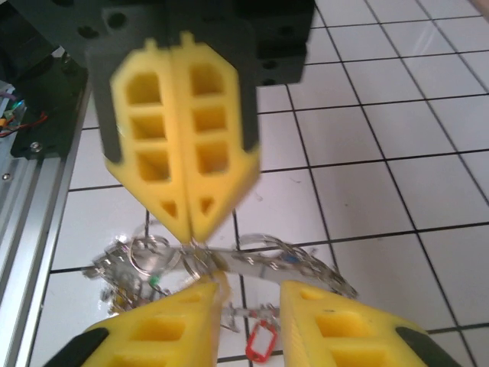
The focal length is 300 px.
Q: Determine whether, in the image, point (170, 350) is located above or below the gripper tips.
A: below
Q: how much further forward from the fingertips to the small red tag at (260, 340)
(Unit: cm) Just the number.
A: 11.8
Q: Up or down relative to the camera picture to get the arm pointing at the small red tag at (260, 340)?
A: down
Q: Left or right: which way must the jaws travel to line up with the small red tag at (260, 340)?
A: right
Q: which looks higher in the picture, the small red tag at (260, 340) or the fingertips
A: the fingertips
